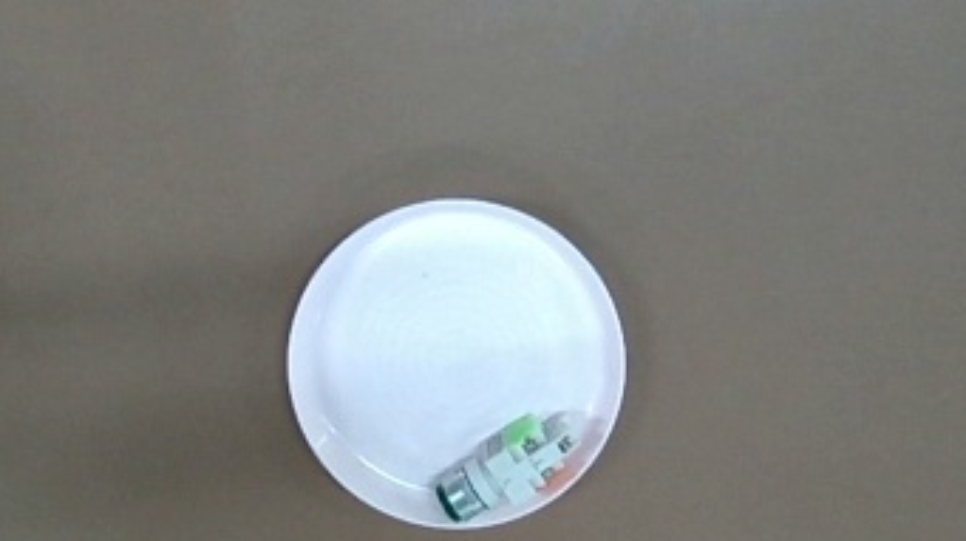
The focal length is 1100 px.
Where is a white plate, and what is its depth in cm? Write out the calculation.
Position in the image: (454, 321)
Opposite edges: (290, 365), (624, 365)
Size in pixels = 624 - 290 = 334 px
True size: about 18.5 cm
Distance = focal length * true size / size in pixels = 1100 * 18.5 / 334 = 60.9 cm
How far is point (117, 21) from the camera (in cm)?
60.0
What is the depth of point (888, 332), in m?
0.610
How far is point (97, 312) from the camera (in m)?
0.618
